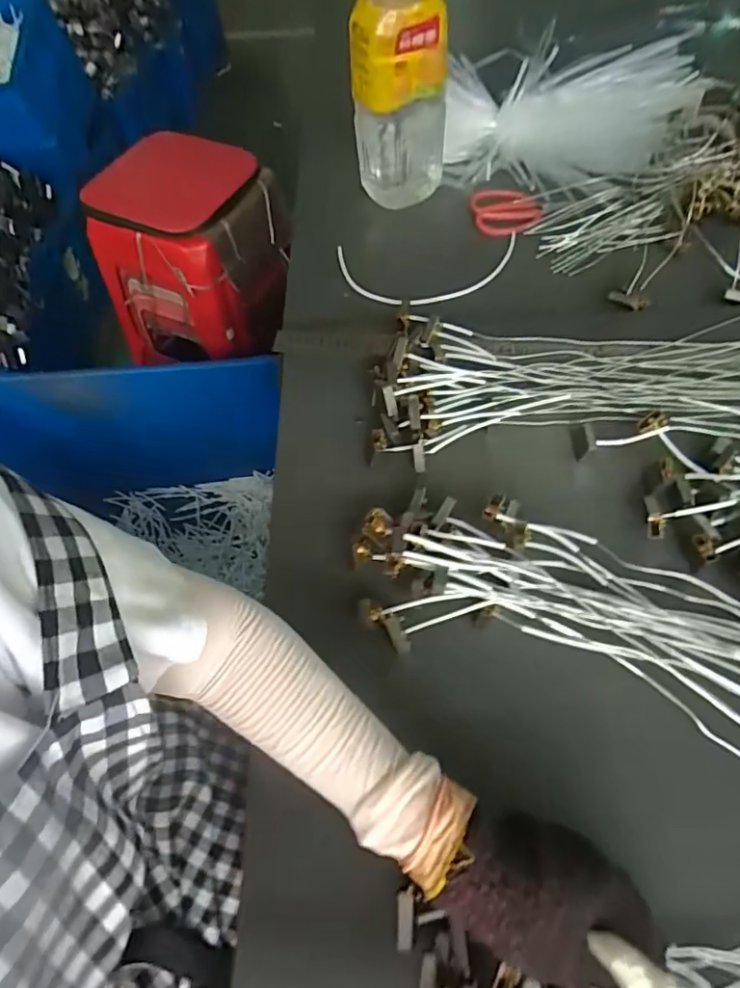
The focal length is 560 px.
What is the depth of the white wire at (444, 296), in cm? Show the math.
Opposite edges: (338, 267), (514, 255)
Physical size: about 24.7 cm
Size in pixels = sqrt((514 - 338)^2 + (267 - 255)^2) = 176 px
Depth = focal length * physical size / size in pixels = 560 * 24.7 / 176 = 78.6 cm
